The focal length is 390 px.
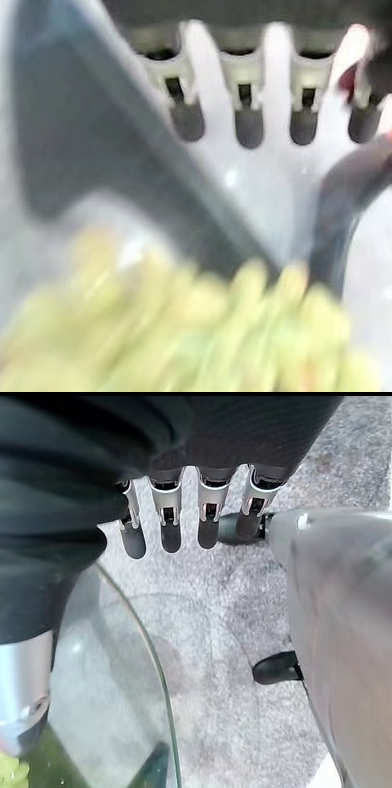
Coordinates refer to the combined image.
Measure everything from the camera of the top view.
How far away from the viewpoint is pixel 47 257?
27.8 centimetres

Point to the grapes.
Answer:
[180, 370]

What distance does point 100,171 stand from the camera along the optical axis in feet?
1.041

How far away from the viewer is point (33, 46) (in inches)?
13.60

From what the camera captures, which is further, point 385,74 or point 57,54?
point 57,54

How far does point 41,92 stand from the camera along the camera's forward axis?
330 millimetres

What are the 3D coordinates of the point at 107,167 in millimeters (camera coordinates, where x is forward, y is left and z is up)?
(320, 64, 20)

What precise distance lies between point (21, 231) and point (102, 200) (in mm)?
54

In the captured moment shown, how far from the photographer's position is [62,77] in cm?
34.2

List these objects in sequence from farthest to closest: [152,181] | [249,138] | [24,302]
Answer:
[152,181]
[24,302]
[249,138]

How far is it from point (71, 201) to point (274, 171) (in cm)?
18.1

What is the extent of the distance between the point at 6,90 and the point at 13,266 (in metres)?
0.130

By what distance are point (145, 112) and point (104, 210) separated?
0.096m

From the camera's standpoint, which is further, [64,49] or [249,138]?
[64,49]

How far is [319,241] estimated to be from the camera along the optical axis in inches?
14.09

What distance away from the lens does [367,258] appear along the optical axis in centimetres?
37.2

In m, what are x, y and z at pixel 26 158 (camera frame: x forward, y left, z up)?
(0.305, 0.112, 0.024)

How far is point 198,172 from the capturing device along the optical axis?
1.130ft
